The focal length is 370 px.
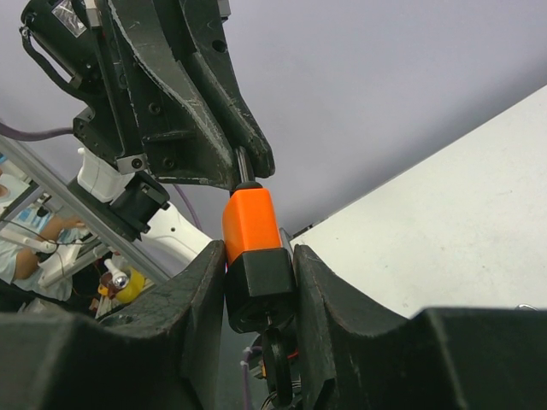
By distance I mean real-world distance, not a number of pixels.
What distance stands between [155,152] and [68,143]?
57.1 cm

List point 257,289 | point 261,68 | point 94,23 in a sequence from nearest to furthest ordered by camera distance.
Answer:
1. point 257,289
2. point 94,23
3. point 261,68

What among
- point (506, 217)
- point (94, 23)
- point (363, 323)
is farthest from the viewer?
point (506, 217)

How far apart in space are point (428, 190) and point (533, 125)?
8.95 inches

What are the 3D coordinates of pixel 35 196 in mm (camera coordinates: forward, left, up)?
(837, 548, 21)

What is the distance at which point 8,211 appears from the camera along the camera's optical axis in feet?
2.672

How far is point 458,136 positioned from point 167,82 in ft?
2.713

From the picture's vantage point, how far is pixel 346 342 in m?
0.065

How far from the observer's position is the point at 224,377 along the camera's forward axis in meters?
0.669

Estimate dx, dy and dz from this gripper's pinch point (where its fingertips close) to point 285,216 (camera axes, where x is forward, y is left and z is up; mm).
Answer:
(709, -34, -9)

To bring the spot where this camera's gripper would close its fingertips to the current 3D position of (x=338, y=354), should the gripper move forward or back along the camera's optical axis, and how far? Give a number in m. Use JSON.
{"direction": "back", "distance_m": 0.077}

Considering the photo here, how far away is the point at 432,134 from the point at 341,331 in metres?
0.848

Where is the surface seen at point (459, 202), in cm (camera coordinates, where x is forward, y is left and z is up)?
(67.2, -33.5, 0.4)

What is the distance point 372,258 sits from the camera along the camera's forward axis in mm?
687

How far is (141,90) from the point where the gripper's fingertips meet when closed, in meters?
0.107

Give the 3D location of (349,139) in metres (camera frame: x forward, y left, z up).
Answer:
(0.787, -0.161, 0.138)

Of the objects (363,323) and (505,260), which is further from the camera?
(505,260)

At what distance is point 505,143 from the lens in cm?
71.3

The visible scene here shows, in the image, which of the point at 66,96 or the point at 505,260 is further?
the point at 66,96

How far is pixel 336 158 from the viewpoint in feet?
2.642

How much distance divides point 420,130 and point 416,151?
0.051 meters

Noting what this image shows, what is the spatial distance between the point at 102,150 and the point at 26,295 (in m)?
2.363

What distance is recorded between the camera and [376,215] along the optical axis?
756 mm

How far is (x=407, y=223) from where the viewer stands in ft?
2.301

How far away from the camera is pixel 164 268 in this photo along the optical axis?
0.872m

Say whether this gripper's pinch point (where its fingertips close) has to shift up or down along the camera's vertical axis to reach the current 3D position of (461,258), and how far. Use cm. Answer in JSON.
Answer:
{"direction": "down", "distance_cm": 6.7}

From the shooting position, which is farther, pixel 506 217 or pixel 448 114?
pixel 448 114
